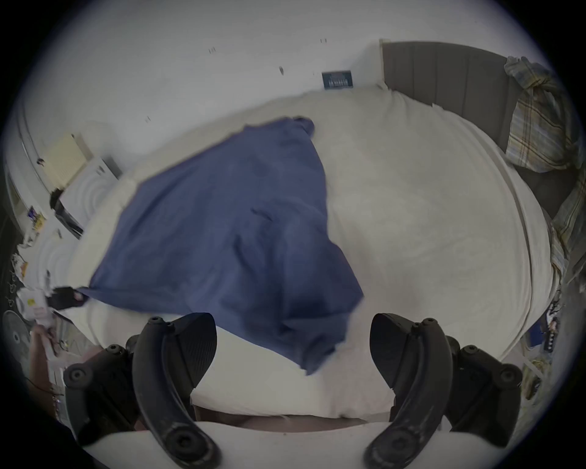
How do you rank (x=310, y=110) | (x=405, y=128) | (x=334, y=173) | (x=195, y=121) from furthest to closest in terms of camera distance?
(x=195, y=121) → (x=310, y=110) → (x=405, y=128) → (x=334, y=173)

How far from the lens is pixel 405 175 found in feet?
0.65

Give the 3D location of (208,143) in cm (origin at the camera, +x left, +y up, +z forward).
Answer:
(23.9, 25.7, 41.1)

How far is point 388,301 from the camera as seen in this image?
13.9cm

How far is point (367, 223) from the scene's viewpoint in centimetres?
17.7

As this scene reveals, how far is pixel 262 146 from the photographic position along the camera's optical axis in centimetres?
26.4

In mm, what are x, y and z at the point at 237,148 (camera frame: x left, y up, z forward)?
(100, 155, 279)

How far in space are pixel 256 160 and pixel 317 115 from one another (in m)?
0.23

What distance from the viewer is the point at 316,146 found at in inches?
10.73

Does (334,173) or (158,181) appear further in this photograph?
(158,181)

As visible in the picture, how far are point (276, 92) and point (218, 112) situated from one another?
314 mm

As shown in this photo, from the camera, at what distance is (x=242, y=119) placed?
1.538ft

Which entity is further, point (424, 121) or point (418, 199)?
point (424, 121)

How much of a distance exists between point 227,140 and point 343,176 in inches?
9.63

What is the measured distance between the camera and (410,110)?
0.31m

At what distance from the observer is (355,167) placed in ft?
0.74

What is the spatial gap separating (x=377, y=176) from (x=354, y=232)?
0.318ft

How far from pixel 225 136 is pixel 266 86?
26.99 inches

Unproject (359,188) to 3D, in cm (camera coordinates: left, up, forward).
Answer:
(-8.4, 5.8, 20.4)

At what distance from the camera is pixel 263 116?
435mm

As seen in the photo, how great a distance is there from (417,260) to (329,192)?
12.9 cm

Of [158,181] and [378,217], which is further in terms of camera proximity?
[158,181]

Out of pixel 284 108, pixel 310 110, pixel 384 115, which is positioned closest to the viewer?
pixel 384 115
